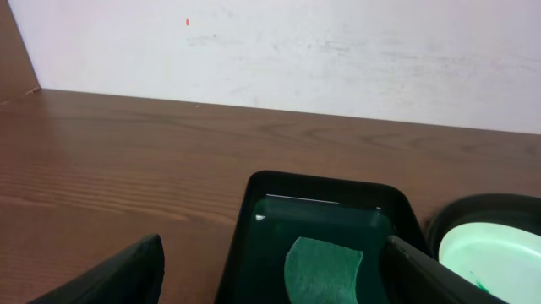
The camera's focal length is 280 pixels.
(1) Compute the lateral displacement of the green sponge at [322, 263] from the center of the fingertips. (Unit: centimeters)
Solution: right by 4.6 cm
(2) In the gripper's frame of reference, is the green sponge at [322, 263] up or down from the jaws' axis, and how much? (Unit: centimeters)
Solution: down by 12.6 cm
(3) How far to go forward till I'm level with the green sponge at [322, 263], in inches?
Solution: 4.2 in
